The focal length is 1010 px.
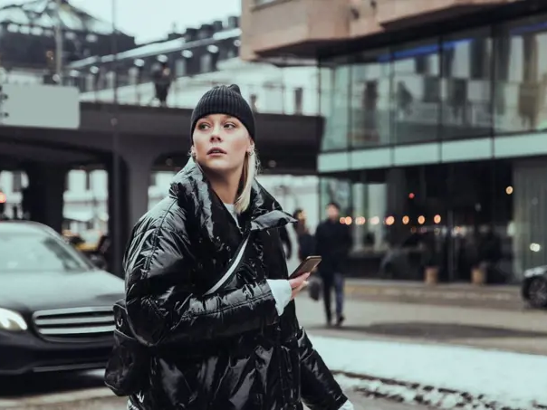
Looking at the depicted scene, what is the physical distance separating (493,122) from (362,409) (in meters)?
20.4

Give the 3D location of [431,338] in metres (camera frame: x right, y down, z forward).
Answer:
(2.21, 1.86, 14.15)

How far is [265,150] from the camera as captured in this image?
3782 cm

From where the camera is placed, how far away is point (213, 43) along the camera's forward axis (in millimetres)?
55605

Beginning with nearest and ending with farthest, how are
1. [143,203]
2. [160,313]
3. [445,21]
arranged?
1. [160,313]
2. [445,21]
3. [143,203]

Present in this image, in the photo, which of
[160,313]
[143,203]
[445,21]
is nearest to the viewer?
[160,313]

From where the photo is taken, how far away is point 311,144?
36.4m

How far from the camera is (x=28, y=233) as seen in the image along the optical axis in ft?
36.2

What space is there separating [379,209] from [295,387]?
2846cm

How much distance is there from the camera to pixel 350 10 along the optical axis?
30959mm

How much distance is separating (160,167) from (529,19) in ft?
76.6

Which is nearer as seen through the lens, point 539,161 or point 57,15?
point 539,161

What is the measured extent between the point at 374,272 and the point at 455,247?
3452 mm

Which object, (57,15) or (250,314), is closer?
(250,314)

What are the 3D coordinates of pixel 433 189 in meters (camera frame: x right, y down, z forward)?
(4.66, -0.45, 29.51)

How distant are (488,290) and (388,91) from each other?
818 centimetres

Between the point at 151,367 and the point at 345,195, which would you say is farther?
the point at 345,195

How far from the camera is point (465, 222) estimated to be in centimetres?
2859

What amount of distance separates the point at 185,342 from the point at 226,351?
0.14 m

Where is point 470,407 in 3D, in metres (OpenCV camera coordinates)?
(1.58, 1.63, 8.11)

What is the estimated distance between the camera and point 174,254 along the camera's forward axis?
9.11 feet

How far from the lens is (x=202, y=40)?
55.0m

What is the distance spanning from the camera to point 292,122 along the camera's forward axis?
3428 cm
